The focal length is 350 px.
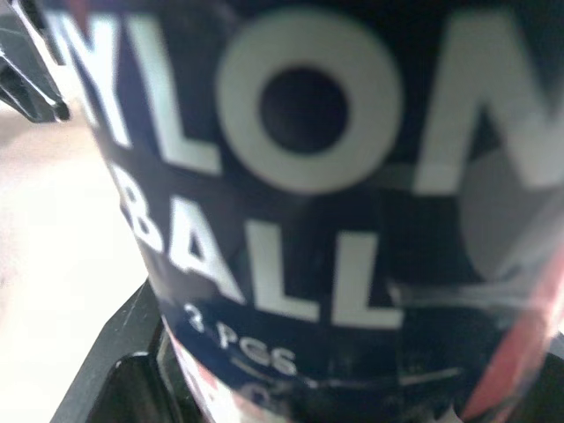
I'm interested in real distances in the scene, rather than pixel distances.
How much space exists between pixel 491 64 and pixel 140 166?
43 millimetres

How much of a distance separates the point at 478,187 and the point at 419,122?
1.1cm

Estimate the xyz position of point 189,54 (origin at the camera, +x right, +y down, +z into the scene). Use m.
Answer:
(-0.010, -0.017, 0.037)

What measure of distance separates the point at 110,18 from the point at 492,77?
0.041 metres

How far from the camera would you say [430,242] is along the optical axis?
4.2 centimetres

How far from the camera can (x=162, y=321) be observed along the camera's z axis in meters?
0.063

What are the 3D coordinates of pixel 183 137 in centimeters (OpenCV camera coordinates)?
(-1.2, -0.9, 4.1)

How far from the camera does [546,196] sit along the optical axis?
0.043 metres

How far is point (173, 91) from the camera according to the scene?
39 millimetres

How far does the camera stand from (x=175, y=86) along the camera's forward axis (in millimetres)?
39

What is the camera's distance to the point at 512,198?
0.041m

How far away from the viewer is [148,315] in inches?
2.48

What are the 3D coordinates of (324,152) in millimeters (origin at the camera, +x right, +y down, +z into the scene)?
(5, -7, 39)

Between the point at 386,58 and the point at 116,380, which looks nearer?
the point at 386,58

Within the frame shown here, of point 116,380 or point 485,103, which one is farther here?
point 116,380

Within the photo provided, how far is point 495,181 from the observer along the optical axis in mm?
40

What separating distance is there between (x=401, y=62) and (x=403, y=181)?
0.042ft

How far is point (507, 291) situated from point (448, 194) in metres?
0.021

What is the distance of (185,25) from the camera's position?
36mm
